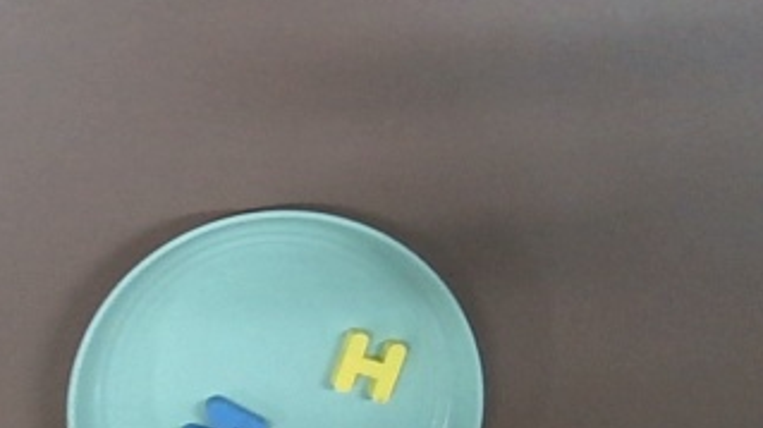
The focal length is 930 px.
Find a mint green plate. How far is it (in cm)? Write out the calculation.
Location: (237, 309)
Edges: (68, 405), (481, 405)
Apparent span = 481 - 68 = 413 px
Physical span ≈ 19.9 cm
Depth = focal length · physical span / apparent span = 930 · 19.9 / 413 = 44.8 cm
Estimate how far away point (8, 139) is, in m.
0.429
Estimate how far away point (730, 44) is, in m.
0.458
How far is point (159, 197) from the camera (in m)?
0.442
